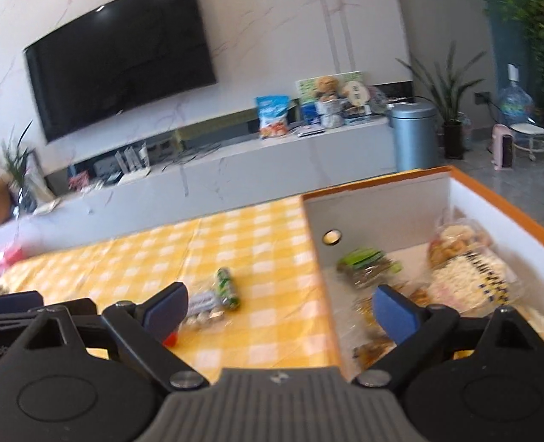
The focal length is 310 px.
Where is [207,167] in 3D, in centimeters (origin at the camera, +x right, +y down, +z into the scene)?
(-33.0, -27.4, 159.8)

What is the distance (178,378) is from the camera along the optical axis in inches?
2.26

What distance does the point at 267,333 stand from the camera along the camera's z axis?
0.343 meters

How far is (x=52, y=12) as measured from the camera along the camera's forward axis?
1.311m

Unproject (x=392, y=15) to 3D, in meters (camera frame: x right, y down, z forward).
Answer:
(0.710, -1.222, 1.517)

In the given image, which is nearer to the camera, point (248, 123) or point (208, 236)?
point (208, 236)

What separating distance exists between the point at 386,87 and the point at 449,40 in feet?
1.938

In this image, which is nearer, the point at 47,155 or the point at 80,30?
the point at 80,30

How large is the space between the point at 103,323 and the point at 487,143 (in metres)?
2.351

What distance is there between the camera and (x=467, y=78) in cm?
167.8

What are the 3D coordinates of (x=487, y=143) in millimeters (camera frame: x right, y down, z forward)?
(1479, -528, 1779)

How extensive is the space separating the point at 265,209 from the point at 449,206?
1.190 feet

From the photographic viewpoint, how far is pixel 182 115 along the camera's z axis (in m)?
1.709

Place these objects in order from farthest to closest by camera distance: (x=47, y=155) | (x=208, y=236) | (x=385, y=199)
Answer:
(x=47, y=155)
(x=208, y=236)
(x=385, y=199)

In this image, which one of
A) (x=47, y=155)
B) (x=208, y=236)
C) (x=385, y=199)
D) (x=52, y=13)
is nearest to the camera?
(x=385, y=199)

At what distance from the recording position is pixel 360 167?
1642 millimetres

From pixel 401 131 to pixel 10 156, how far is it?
2.465 meters

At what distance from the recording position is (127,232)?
1.687m

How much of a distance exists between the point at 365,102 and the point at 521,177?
97.4 cm

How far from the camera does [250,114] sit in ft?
5.733

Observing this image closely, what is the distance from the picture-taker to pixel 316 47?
1.595 meters

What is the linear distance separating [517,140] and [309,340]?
1.947m
